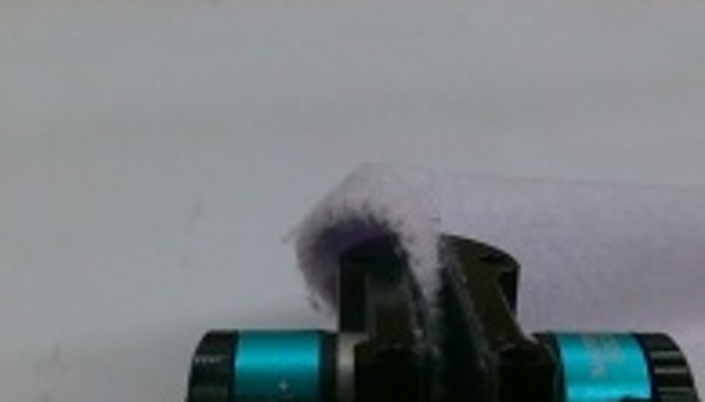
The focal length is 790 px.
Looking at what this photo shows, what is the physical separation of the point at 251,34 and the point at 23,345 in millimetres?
131

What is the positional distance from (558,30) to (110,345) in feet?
0.720

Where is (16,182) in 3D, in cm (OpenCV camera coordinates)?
(-7.9, -0.4, 18.5)

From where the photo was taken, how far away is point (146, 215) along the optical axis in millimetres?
188

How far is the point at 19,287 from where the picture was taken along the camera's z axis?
0.538 feet

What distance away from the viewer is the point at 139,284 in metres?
0.173

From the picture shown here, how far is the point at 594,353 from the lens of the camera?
0.082 meters

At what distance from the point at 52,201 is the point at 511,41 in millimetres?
179

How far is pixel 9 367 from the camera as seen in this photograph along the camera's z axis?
150mm

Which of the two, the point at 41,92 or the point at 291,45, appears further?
the point at 291,45

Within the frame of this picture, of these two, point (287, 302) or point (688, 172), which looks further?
point (688, 172)

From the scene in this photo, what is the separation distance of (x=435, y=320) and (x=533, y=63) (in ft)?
0.693

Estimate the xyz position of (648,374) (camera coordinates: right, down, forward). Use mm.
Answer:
(31, 18, 80)

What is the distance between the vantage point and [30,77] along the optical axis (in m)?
0.211

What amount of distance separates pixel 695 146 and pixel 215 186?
173 mm

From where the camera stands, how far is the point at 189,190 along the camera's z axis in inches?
7.78

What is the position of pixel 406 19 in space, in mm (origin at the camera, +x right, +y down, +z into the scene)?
(19, -63, 284)

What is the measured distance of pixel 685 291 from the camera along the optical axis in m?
0.212

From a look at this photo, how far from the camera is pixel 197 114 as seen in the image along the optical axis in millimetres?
218

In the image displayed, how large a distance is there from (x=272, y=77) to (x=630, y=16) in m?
0.174

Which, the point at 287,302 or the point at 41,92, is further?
the point at 41,92

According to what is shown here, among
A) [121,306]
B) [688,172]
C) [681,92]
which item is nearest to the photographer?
[121,306]

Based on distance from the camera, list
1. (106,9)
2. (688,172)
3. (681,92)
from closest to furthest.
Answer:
(106,9) < (688,172) < (681,92)
